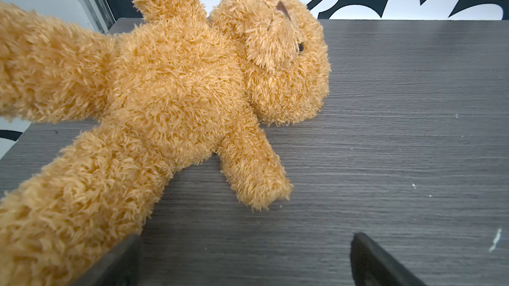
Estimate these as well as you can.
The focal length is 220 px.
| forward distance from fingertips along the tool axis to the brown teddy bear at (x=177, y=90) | 9.0 centimeters |
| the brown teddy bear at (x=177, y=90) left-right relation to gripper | left |
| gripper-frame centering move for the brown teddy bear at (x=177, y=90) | 4.6 centimeters to the left / 3.8 centimeters up |
